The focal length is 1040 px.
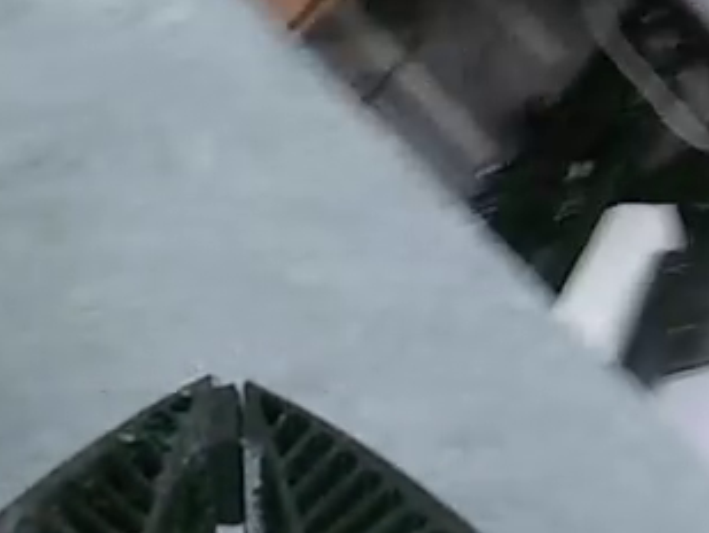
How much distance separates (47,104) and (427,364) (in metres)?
0.141

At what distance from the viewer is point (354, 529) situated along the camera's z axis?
0.106 m

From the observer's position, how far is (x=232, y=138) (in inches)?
12.80

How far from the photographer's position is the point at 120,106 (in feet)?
1.018

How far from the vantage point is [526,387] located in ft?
1.143

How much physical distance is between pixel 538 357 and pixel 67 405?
0.160 meters

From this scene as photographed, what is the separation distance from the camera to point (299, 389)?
0.309 meters

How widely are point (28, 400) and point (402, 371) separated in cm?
11.6

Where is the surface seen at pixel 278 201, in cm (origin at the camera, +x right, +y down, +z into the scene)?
(-2.4, -2.1, 32.6)

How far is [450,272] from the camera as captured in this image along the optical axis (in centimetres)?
34.8

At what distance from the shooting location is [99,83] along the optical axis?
31.0cm

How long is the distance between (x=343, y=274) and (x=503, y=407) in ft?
0.226

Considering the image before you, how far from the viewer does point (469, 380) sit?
0.338 metres

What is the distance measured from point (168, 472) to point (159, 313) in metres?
0.184

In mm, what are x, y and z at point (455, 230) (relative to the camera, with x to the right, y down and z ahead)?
(34, -12, 355)

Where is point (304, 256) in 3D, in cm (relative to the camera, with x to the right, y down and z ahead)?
(-1.6, -0.3, 32.4)

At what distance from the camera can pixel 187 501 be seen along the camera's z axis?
0.378 ft
